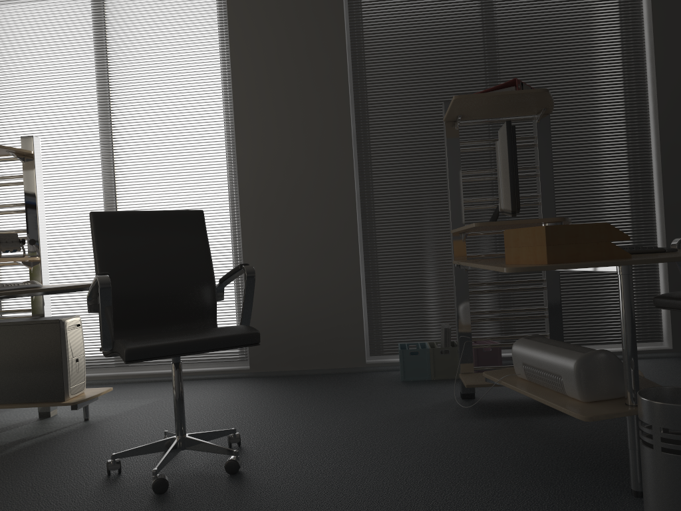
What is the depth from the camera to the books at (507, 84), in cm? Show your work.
Opposite edges: (477, 92), (531, 88)
Real size across the view ≈ 26.5 cm
Size in pixels = √((531 - 477)² + (92 - 88)²) = 54 px
Focal length ≈ 590 px
Depth = focal length · real size / size in pixels = 590 · 26.5 / 54 = 289.5 cm
